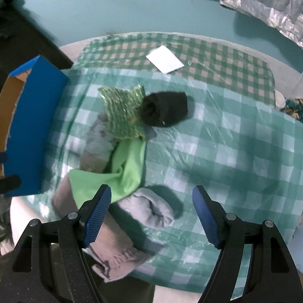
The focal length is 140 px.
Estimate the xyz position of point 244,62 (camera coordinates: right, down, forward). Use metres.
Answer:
(0.476, -0.457, 0.517)

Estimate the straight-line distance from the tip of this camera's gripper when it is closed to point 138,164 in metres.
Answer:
0.092

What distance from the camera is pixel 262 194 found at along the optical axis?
7.17 inches

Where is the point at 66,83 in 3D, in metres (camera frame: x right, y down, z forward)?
(-0.215, -0.173, 0.290)

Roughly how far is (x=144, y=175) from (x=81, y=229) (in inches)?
6.41

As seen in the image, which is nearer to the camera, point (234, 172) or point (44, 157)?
point (234, 172)

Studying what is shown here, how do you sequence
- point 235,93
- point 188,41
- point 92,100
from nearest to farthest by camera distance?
point 235,93 → point 92,100 → point 188,41

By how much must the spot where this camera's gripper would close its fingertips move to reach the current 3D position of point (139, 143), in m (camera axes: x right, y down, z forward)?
(-0.019, -0.048, 0.095)

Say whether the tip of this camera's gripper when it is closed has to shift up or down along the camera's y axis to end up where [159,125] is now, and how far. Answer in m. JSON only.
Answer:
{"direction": "up", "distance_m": 0.075}

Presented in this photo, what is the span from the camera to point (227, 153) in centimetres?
20.6

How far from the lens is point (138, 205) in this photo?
0.173m

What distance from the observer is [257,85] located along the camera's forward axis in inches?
19.85

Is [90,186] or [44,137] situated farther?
[44,137]

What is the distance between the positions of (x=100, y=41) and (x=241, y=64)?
2.761 feet

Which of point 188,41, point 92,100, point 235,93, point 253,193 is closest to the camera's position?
point 253,193

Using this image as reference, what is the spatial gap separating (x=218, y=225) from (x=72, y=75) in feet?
1.321

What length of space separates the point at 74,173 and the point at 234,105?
288 millimetres

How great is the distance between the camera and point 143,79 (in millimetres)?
248

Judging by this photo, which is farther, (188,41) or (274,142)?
(188,41)

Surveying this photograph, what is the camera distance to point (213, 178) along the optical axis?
0.672ft

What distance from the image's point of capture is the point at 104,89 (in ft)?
0.697

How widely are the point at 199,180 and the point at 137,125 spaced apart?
0.125 m

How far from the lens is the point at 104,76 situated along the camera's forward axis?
0.267 meters

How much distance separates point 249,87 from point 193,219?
2.162ft

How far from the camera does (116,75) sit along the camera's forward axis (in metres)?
0.261

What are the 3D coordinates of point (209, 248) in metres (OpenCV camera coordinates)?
(0.098, 0.164, 0.187)

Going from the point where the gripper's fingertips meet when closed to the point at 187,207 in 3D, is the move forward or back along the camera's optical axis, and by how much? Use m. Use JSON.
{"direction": "forward", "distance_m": 0.077}
